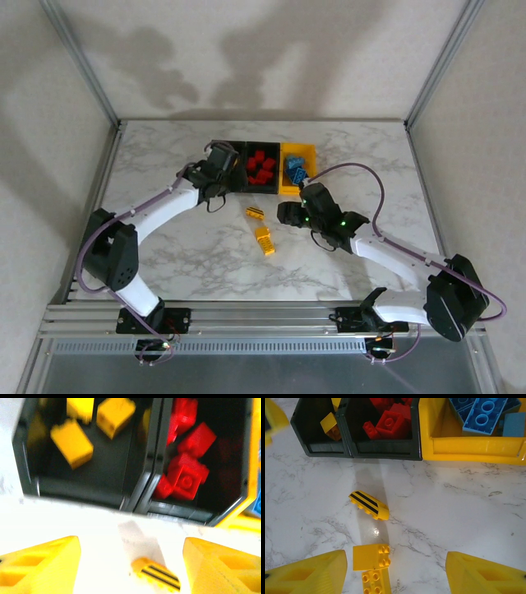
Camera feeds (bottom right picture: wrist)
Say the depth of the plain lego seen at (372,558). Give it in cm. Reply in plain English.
From the lens, the plain lego seen at (372,558) is about 20 cm away.
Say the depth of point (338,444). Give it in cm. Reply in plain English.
From the lens, point (338,444) is about 27 cm away.
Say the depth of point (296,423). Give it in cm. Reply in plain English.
From the lens, point (296,423) is about 28 cm away.
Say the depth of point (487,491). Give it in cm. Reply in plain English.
From the lens, point (487,491) is about 20 cm away.
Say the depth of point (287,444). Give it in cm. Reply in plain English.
From the lens, point (287,444) is about 42 cm away.
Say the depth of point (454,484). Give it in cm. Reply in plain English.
From the lens, point (454,484) is about 22 cm away.
